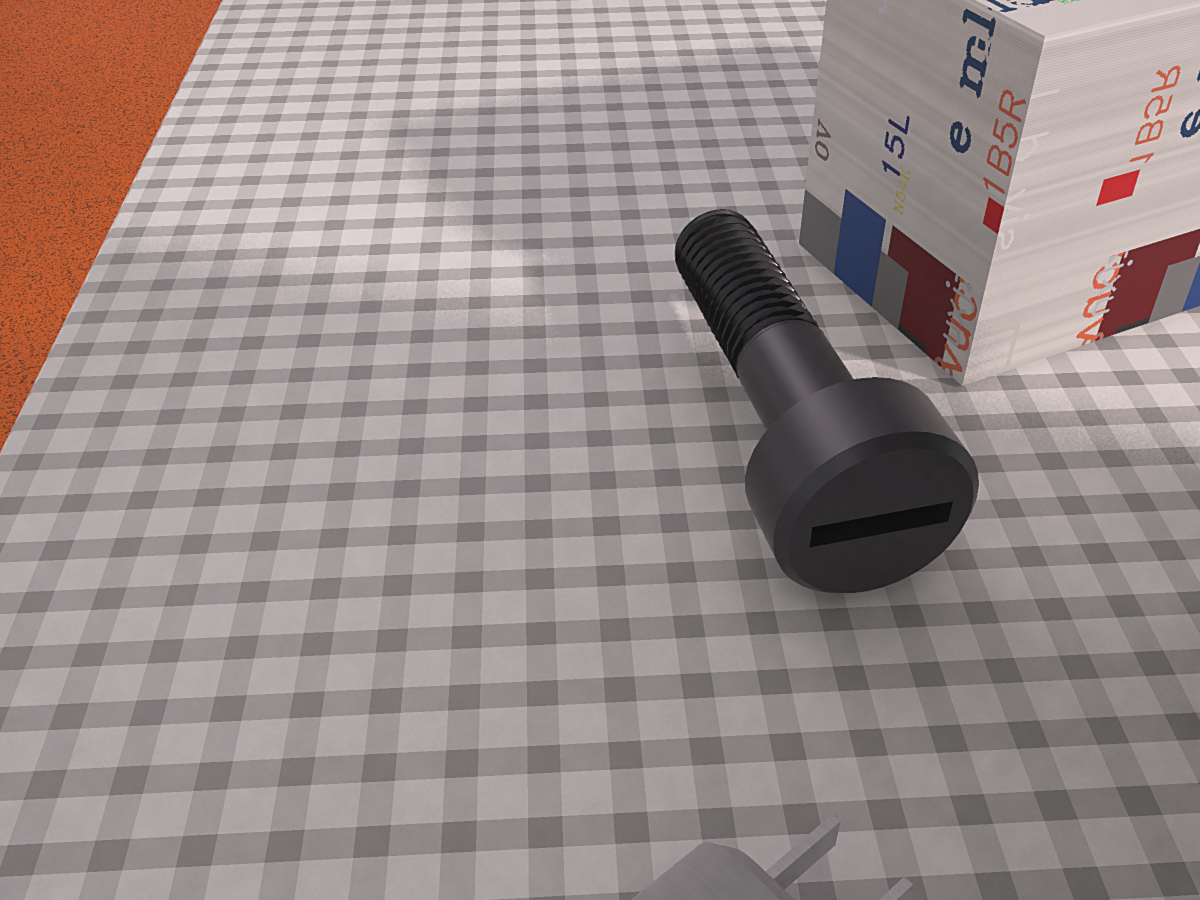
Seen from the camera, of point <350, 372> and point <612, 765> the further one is point <350, 372>.
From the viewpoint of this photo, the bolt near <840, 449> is 19.8 cm away.
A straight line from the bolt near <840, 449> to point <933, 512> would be 2.8 cm long.
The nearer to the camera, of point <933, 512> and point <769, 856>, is point <769, 856>.
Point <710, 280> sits 25.8 cm from the camera.
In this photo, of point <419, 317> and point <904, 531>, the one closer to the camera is point <904, 531>.
